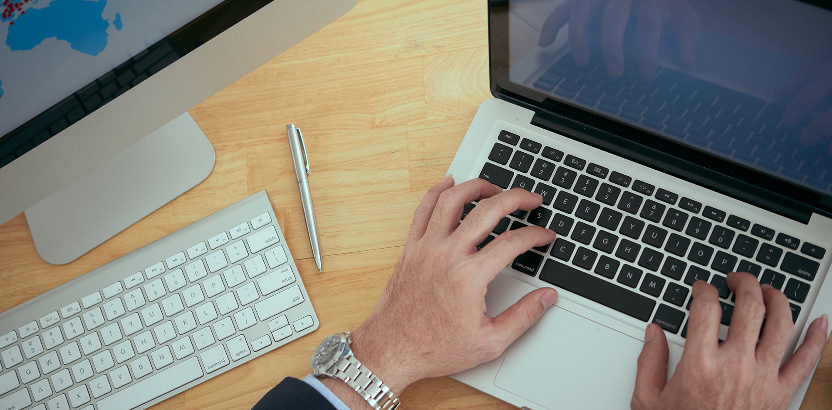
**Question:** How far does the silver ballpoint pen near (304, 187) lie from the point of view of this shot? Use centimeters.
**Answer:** 55.2 centimeters.

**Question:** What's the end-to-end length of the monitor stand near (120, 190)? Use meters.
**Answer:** 0.183 meters.

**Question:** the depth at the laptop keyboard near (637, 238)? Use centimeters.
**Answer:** 47.9 centimeters.

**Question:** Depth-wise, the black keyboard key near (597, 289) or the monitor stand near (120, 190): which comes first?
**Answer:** The black keyboard key.

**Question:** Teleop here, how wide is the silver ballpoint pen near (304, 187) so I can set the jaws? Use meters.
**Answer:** 0.009 meters.

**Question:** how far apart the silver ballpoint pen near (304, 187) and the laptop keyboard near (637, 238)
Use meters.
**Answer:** 0.280 meters.

